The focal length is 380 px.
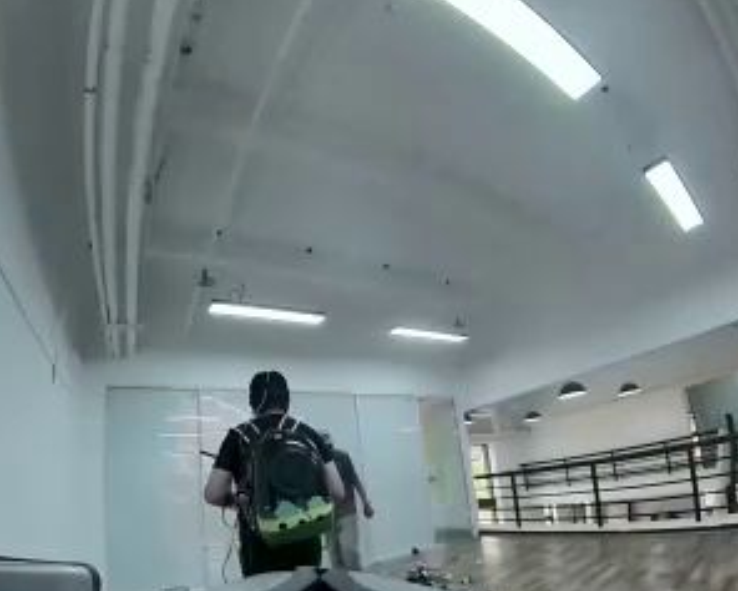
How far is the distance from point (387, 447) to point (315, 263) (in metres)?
2.758

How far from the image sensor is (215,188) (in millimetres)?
3316

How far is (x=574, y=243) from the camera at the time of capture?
469.2 cm

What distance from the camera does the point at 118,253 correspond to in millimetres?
2373

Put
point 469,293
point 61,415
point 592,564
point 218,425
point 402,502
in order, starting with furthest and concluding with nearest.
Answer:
point 469,293 > point 402,502 > point 218,425 > point 592,564 > point 61,415

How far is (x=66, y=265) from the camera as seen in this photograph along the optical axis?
262.2 centimetres

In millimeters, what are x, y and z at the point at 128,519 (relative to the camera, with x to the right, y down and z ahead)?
(-2443, 2191, 2880)

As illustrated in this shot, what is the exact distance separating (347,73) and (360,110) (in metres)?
0.343

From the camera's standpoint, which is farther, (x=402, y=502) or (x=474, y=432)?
(x=474, y=432)

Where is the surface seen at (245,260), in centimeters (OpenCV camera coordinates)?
(-132.0, -40.9, 400.6)

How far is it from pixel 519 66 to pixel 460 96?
0.500m

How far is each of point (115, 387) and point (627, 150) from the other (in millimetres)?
5713

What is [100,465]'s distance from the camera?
2.962 m

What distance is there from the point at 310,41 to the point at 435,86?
0.967 m

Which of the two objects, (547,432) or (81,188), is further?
(547,432)

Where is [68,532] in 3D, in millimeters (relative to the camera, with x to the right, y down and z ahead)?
(-2470, 1834, 2088)

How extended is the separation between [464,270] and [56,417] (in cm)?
485.8

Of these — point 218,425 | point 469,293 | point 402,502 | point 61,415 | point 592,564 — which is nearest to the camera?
point 61,415

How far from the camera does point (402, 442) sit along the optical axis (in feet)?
17.255

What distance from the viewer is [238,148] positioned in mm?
3031

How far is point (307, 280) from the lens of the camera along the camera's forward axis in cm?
449.5

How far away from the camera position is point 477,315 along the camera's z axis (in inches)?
244.23

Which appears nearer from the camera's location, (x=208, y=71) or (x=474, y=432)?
(x=208, y=71)
